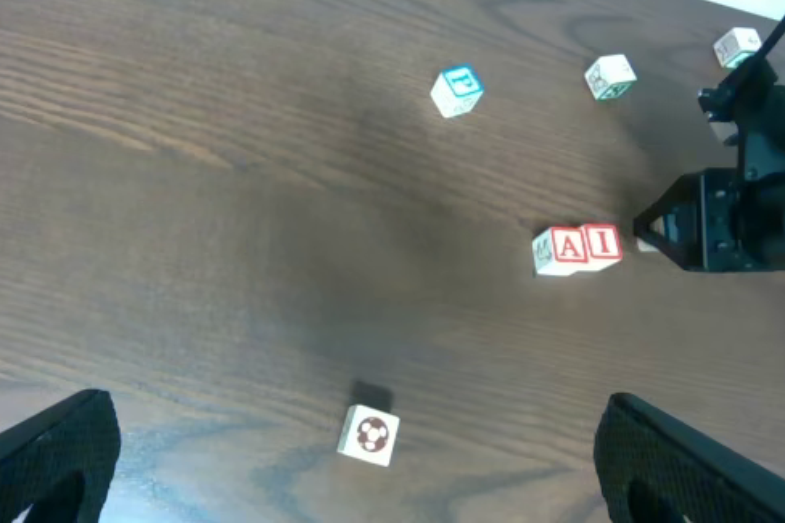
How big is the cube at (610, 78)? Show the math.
Real span ~ 4.2 cm
Endpoints: (600, 57), (619, 96)
Span in the image = sqrt((619 - 600)**2 + (96 - 57)**2) = 43 px
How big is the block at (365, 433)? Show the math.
Real span ~ 3.4 cm
Endpoints: (343, 427), (394, 441)
Span in the image = sqrt((394 - 343)**2 + (441 - 427)**2) = 53 px
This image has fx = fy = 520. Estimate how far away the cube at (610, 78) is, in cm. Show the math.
Distance from the camera = focal length * real span / span in the image = 520 * 4.2 / 43 = 50.8 cm
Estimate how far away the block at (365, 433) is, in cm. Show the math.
Distance from the camera = focal length * real span / span in the image = 520 * 3.4 / 53 = 33.4 cm
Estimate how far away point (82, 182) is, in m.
0.386
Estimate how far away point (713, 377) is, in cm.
42.4
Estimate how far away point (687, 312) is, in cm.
44.1
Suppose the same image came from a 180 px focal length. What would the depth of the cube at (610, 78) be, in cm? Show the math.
Distance from the camera = focal length * real span / span in the image = 180 * 4.2 / 43 = 17.6 cm
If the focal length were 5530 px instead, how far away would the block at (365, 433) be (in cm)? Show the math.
Distance from the camera = focal length * real span / span in the image = 5530 * 3.4 / 53 = 354.8 cm
